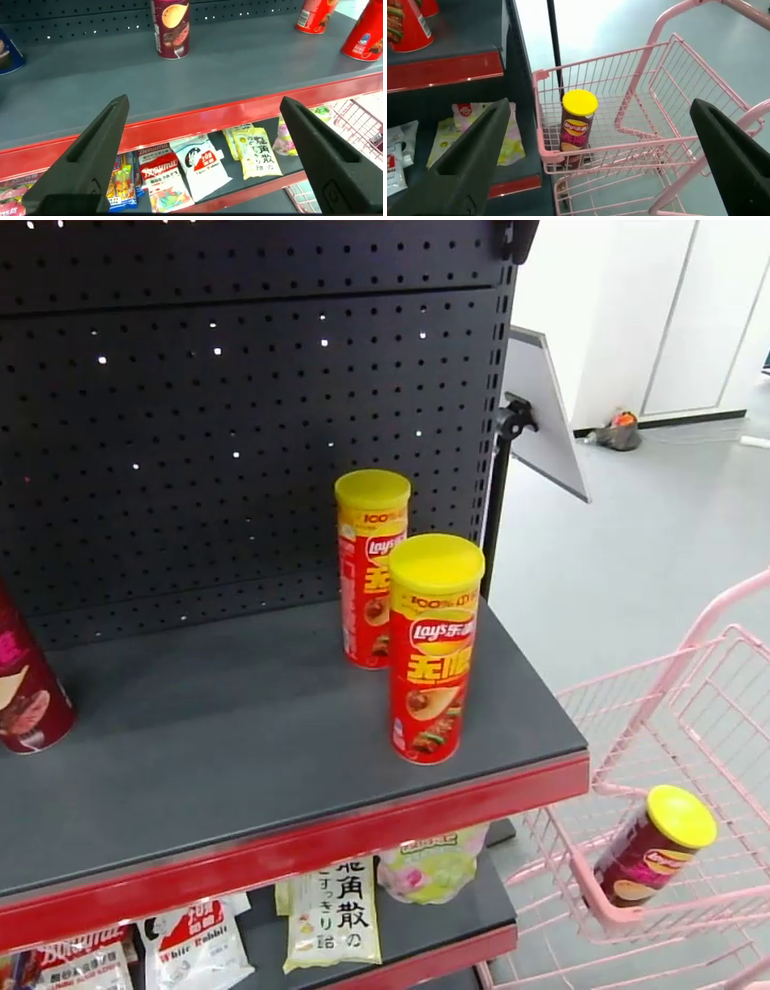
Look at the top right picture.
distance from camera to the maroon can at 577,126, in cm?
about 46.2 cm
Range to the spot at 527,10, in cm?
about 247.7 cm
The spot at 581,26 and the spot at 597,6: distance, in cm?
about 44.3 cm
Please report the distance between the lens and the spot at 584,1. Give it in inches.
about 105.4 in
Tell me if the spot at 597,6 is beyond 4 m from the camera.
no
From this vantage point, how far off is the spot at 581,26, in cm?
about 235.0 cm
